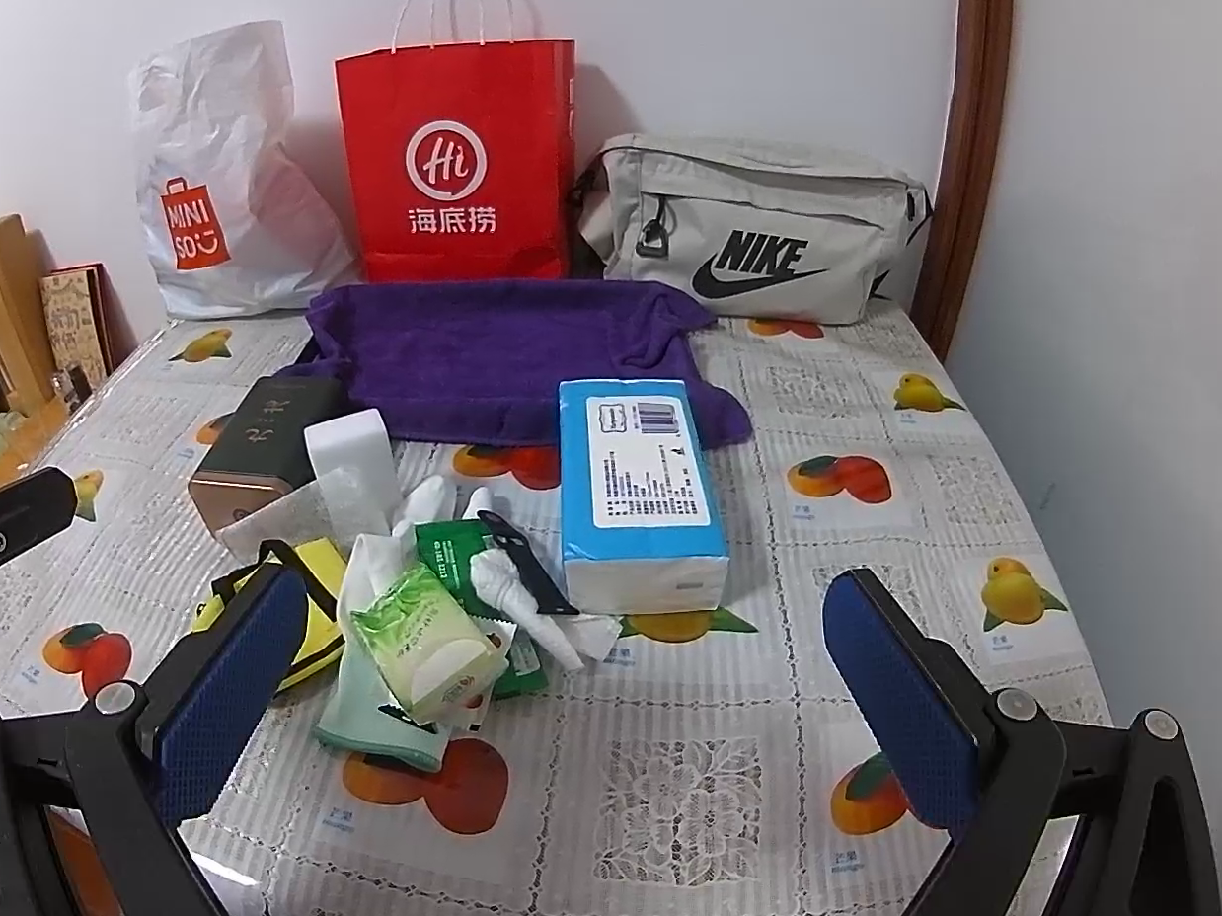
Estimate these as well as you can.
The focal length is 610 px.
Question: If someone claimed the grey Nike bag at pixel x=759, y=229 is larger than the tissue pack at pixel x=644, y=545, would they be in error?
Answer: no

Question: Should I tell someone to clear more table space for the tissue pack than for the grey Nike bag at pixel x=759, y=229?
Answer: no

